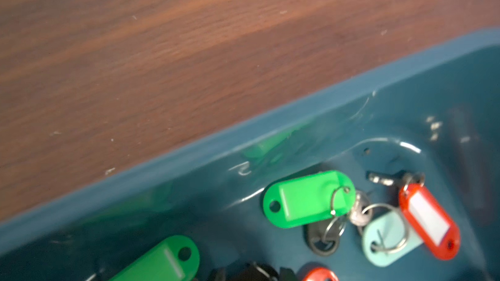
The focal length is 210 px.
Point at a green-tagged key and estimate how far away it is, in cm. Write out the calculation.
Position in the image: (297, 200)
Edge pixels: (263, 209), (354, 189)
Size in the image = √((354 − 263)² + (209 − 189)²) = 93 px
Physical size ≈ 4.9 cm
Depth = focal length × physical size / size in the image = 210 × 4.9 / 93 = 11.1 cm
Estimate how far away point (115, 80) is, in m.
0.110
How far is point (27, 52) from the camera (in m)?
0.106
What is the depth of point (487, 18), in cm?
15.9
